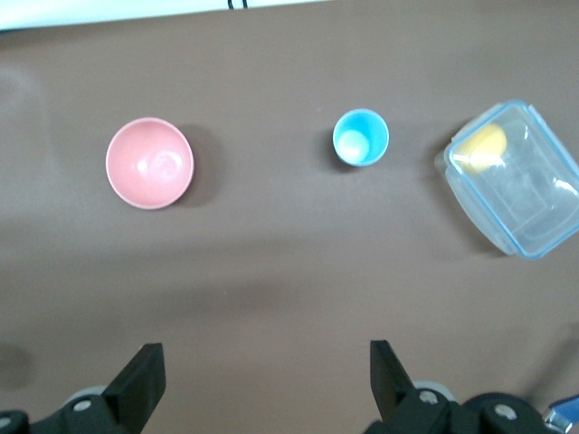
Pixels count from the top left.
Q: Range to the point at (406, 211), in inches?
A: about 22.0 in
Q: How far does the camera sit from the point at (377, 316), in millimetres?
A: about 569 mm
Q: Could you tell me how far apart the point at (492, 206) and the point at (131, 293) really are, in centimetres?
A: about 57.9 cm
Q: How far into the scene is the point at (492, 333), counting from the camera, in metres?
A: about 0.561 m
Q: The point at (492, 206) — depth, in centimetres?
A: about 49.1 cm
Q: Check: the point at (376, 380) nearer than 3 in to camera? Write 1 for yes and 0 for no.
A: 0
